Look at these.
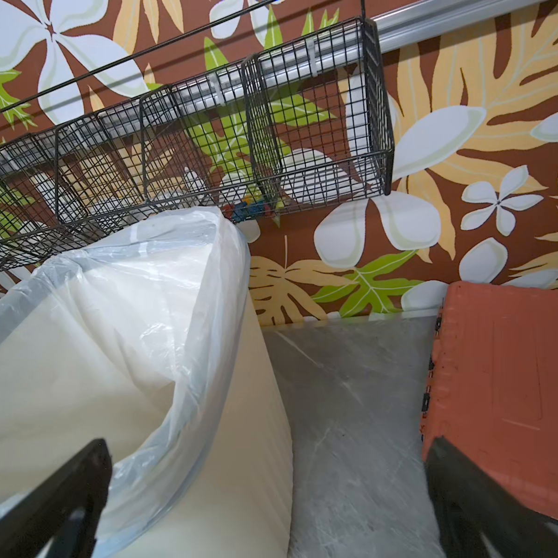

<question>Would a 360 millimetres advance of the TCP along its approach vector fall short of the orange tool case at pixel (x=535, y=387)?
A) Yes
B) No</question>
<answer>B)</answer>
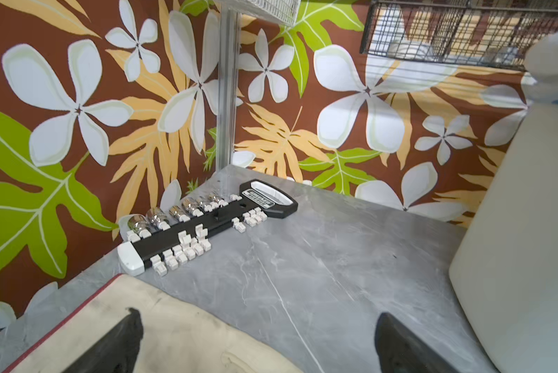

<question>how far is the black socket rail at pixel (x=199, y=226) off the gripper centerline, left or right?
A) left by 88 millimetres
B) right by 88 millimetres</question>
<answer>A)</answer>
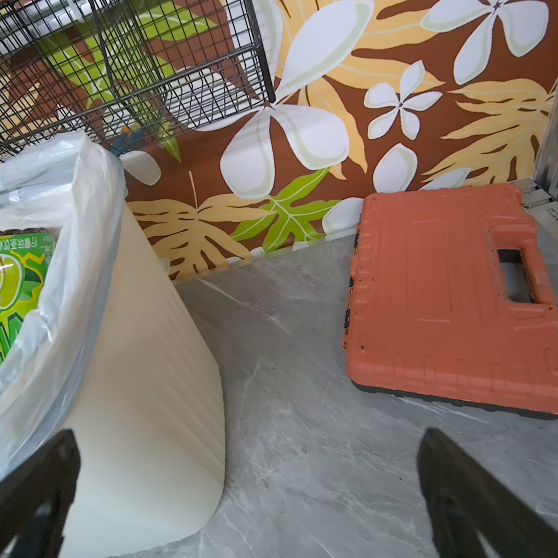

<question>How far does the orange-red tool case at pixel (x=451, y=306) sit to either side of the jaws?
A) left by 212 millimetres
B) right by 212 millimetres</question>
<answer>B)</answer>
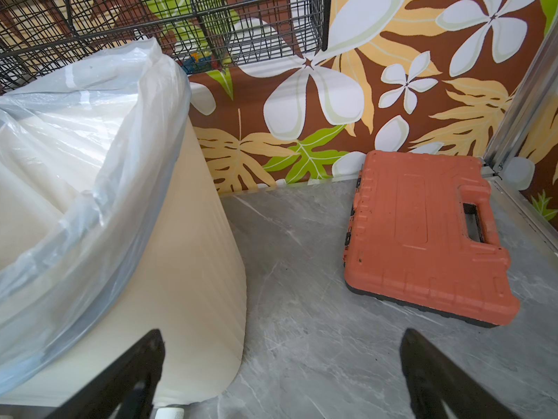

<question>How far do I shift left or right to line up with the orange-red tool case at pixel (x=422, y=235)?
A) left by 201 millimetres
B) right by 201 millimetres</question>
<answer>B)</answer>
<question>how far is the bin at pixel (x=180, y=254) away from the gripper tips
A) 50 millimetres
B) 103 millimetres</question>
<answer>B)</answer>
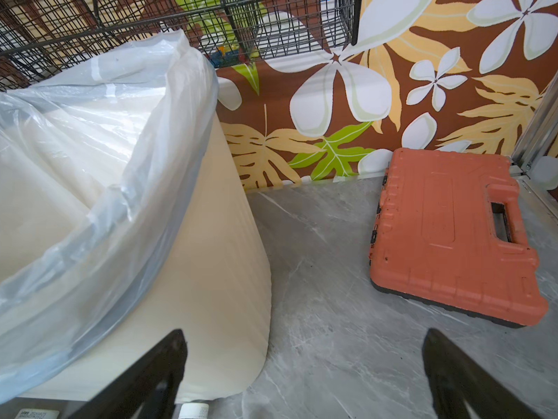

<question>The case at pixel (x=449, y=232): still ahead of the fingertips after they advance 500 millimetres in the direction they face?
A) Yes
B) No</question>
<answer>B)</answer>
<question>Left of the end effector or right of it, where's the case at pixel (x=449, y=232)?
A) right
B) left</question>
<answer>A)</answer>
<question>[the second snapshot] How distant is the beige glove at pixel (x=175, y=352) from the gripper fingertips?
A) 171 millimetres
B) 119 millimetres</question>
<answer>A)</answer>
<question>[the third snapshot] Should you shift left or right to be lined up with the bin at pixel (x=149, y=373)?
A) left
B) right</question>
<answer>A)</answer>
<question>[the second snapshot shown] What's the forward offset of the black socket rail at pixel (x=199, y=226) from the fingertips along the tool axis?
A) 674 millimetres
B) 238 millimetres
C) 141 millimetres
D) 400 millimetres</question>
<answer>B)</answer>
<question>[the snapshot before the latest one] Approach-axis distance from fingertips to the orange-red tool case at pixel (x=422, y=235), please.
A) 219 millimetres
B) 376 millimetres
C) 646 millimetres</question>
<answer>A)</answer>
